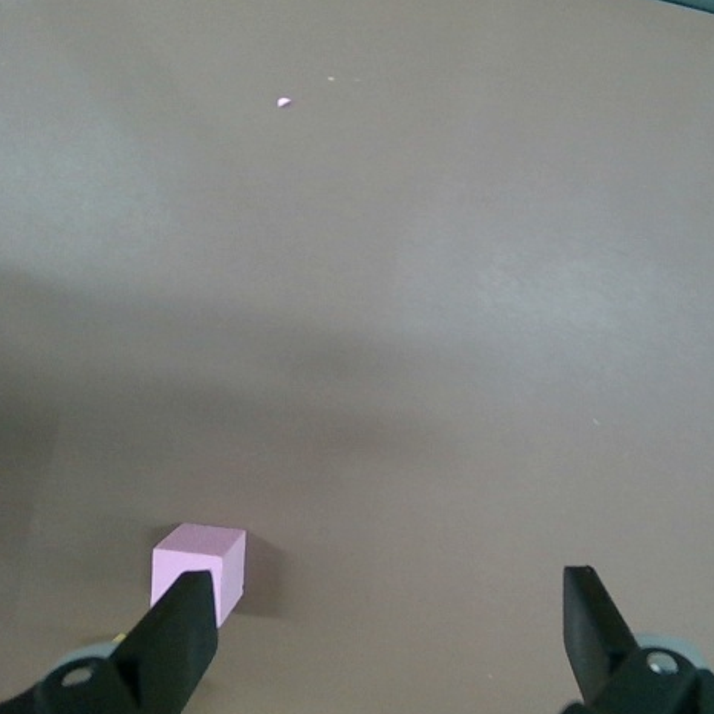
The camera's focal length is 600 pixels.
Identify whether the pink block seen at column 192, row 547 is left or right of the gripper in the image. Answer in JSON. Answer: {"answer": "left"}
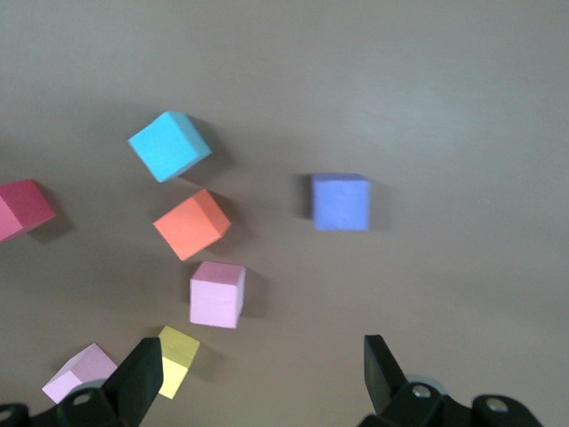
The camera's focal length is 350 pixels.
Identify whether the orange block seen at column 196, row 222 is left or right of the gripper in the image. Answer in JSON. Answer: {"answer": "left"}
